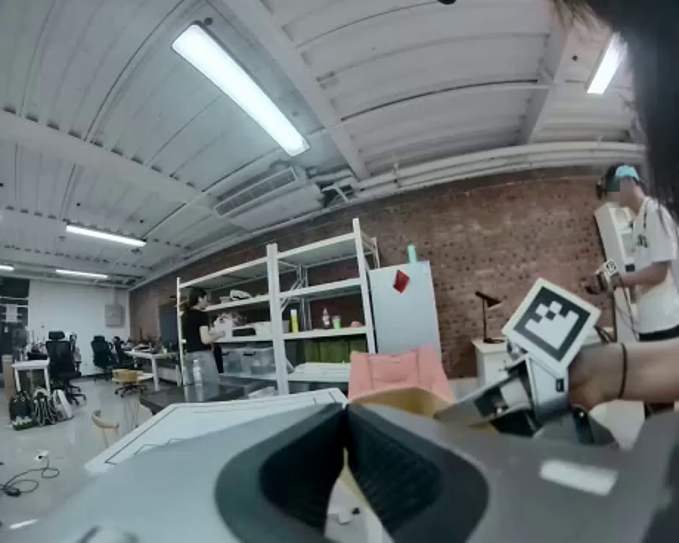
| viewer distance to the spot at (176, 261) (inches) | 173.7 |
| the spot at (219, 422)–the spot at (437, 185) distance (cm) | 297.2 |
